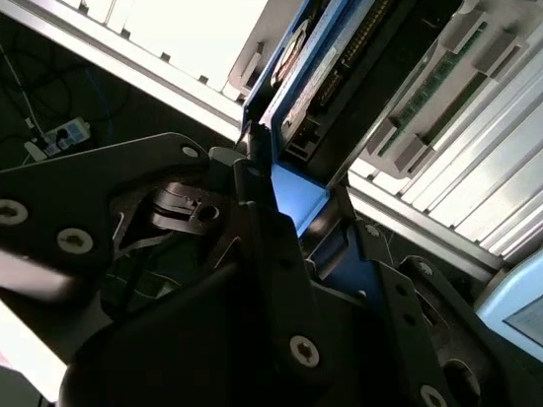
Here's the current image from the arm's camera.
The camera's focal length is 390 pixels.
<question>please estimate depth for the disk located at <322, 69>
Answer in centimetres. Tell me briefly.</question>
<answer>The disk located at <322, 69> has a depth from the camera of 13.1 cm.</answer>
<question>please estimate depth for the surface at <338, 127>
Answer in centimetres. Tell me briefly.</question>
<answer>The surface at <338, 127> has a depth from the camera of 13.2 cm.</answer>
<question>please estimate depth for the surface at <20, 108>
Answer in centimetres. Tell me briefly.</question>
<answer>The surface at <20, 108> has a depth from the camera of 118.7 cm.</answer>
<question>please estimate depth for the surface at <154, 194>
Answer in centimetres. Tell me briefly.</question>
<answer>The surface at <154, 194> has a depth from the camera of 10.3 cm.</answer>
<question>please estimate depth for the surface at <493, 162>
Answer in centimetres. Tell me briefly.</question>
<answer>The surface at <493, 162> has a depth from the camera of 40.5 cm.</answer>
